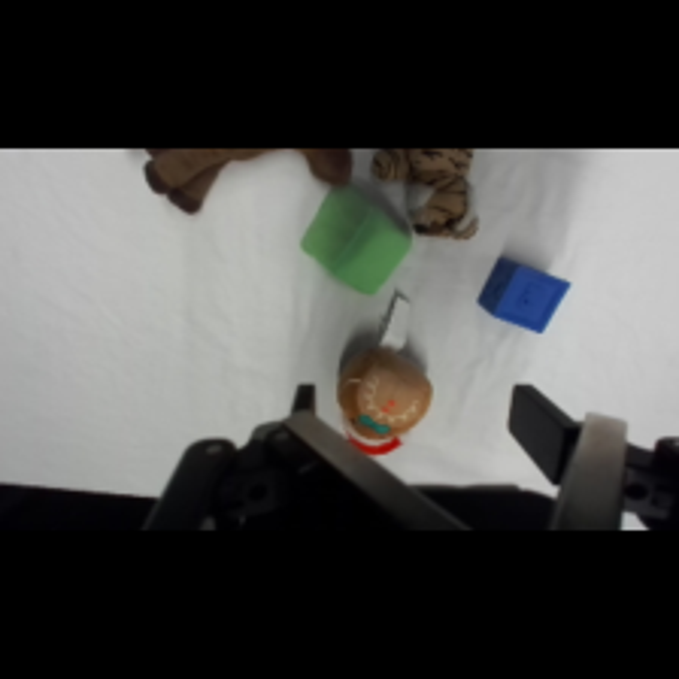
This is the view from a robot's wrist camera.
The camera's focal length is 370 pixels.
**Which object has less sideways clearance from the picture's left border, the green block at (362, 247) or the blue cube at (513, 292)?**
the green block

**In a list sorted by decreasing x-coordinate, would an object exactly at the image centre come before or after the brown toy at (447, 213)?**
after

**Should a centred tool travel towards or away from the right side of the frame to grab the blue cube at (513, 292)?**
towards

